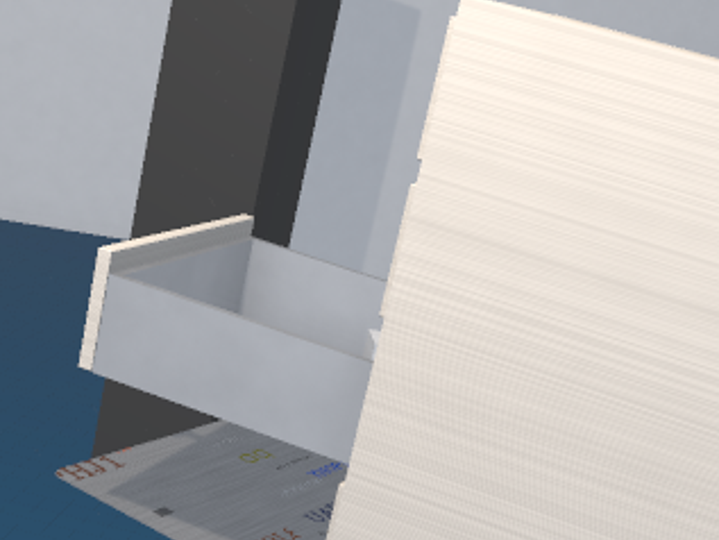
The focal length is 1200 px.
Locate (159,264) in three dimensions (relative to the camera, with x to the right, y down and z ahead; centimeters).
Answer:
(-17.1, -0.4, 106.3)

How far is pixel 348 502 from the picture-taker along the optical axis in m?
0.928

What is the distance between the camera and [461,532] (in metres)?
0.897

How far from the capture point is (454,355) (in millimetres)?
877

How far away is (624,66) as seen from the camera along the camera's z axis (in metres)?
0.801

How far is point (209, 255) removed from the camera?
1.144m

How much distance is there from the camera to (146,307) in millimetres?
997

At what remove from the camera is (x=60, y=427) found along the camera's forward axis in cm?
288.5

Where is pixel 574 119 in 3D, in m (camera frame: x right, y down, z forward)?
(0.147, -0.104, 0.819)

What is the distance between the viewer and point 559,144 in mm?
825

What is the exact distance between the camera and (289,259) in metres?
1.212
